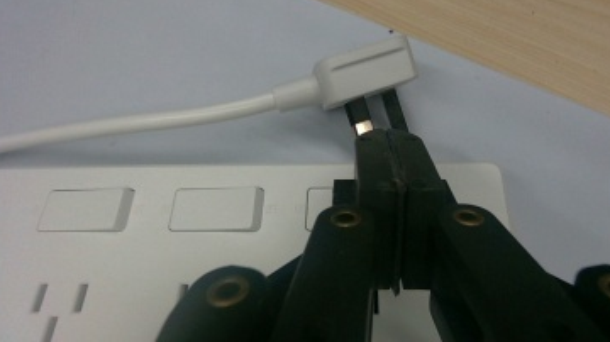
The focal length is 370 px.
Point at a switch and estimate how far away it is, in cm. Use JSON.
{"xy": [210, 210], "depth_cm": 11.8}
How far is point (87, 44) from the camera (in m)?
0.186
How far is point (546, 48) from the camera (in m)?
0.196
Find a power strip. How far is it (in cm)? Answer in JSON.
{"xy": [105, 246], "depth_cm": 11.5}
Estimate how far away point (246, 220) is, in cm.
11.5
